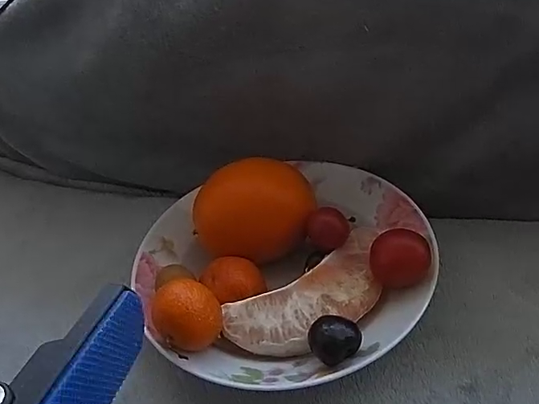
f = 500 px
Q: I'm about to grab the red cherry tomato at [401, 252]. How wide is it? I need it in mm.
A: 33
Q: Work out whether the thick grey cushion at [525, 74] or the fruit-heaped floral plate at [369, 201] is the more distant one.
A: fruit-heaped floral plate
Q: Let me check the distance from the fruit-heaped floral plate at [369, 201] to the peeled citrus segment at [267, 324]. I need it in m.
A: 0.117
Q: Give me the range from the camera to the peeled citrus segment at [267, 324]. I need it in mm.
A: 238
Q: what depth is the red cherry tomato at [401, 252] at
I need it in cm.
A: 25.3
